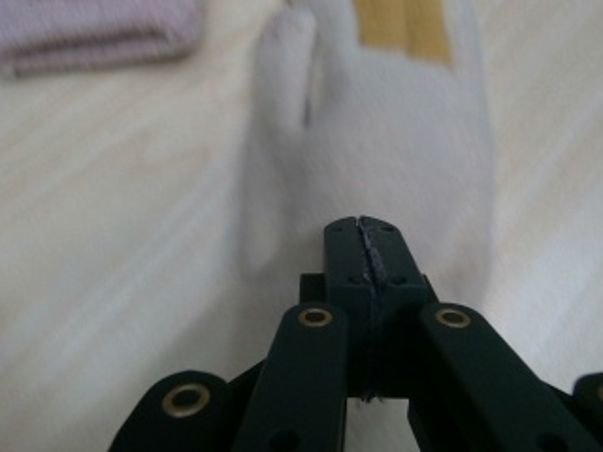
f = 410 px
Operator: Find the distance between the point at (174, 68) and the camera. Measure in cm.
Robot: ~16.0 centimeters
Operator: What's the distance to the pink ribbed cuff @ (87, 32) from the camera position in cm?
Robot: ~14.4 centimeters
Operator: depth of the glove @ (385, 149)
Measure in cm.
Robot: ~13.7 centimeters
